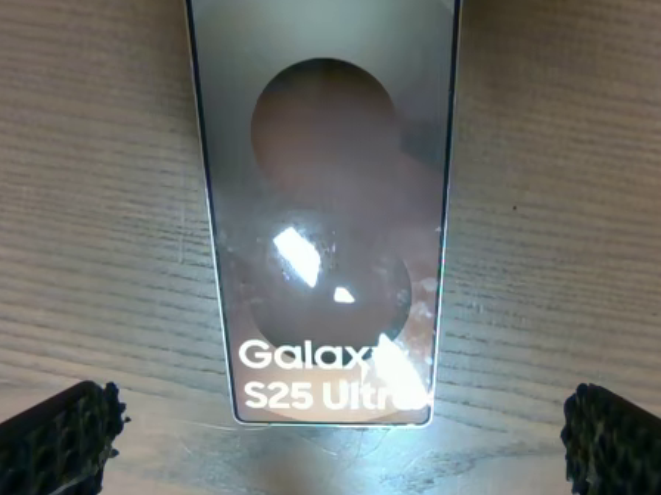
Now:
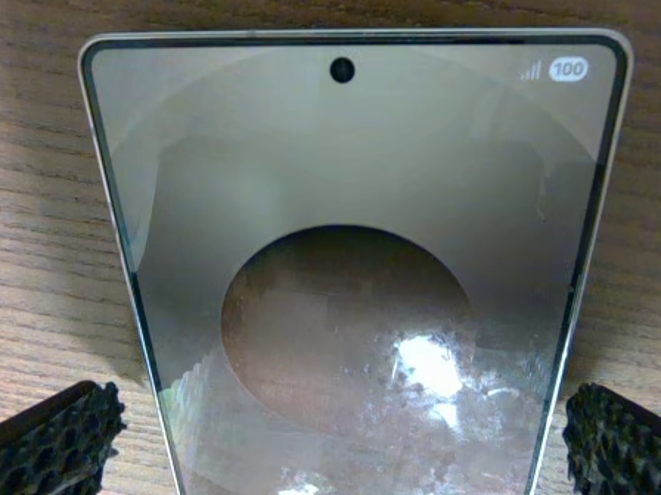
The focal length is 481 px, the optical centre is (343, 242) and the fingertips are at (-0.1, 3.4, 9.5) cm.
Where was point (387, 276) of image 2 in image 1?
[347, 99]
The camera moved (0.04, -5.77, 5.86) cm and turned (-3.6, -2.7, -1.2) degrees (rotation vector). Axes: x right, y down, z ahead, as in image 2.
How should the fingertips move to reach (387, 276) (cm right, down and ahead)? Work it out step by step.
Same point in image 1: (347, 99)
Lens distortion: small
With the camera's turn undone = (347, 99) rotated by (3.6, 2.7, 1.2) degrees = (373, 66)
Parallax in y = 66 − 276 = -210 px
Pixels from centre = 66 − 242 = -176 px
Depth = (focal length × move down − pixels from centre × move ahead) ÷ parallax = (481 × (-5.77) − (-176) × 5.86) ÷ (-210) = (-2775.37 − (-1031.36)) ÷ (-210) = -1744.01 ÷ (-210) = 8.3 cm
Right of the camera = (x − centre x) × depth ÷ focal length = (387 − 343) × 8.3 ÷ 481 = 0.8 cm
Down from the camera = (y − centre y) × depth ÷ focal length = (276 − 242) × 8.3 ÷ 481 = 0.6 cm
From the fingertips = (right, down, depth) − fingertips = (0.8, 0.6, 8.3) − (-0.1, 3.4, 9.5) = (0.9, -2.8, -1.2) cm
Between the fingers? no
